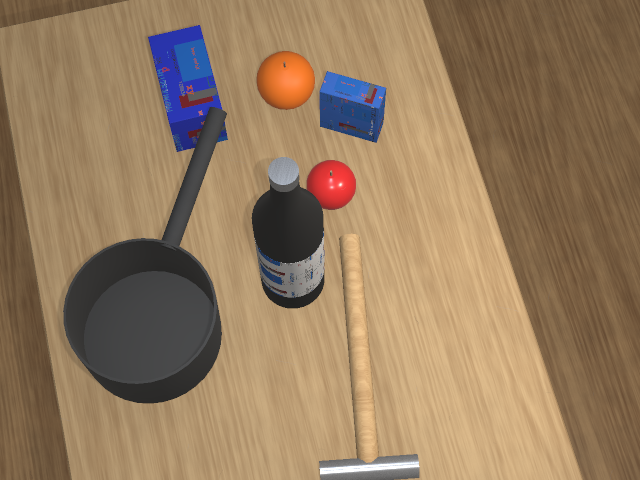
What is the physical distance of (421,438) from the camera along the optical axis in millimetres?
1376

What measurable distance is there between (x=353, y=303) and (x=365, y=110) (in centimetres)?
23.3

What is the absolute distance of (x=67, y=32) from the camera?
1.582 meters

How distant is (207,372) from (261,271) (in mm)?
136

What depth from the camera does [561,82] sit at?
98.00 inches

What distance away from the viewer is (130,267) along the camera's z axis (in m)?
1.429

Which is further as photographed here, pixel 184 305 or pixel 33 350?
pixel 33 350

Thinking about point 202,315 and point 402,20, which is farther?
point 402,20

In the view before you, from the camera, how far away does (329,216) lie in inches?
58.27

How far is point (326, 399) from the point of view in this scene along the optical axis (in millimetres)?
1394

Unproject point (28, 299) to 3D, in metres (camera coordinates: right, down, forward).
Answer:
(-0.560, 0.114, 2.322)

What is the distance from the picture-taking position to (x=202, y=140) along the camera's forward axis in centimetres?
139.0

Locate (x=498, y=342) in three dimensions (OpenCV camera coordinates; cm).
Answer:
(20.9, 12.0, 141.8)

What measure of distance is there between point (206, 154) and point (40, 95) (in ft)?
0.956

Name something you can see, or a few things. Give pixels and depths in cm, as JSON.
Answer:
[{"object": "pot", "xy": [150, 303], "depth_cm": 143.6}, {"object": "bottle", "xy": [289, 238], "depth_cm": 125.1}]

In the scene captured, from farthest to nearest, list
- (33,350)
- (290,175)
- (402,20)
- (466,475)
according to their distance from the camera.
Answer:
(33,350), (402,20), (466,475), (290,175)

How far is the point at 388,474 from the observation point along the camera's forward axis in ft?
4.388

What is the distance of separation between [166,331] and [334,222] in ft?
0.796
